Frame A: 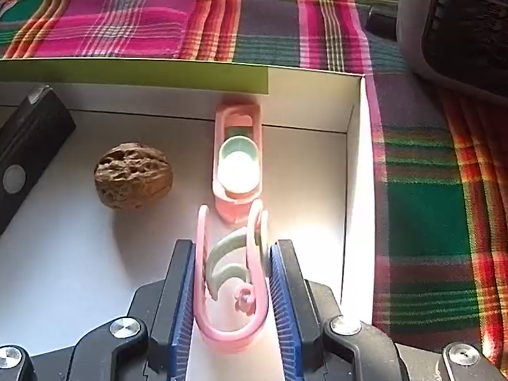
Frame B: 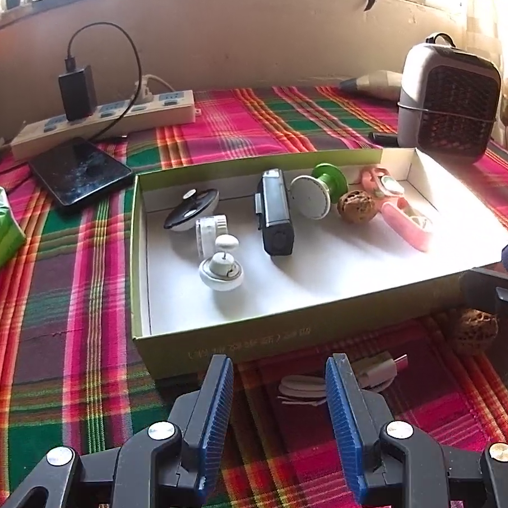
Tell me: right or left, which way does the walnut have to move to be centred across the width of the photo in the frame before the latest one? right
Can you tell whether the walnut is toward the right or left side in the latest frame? right
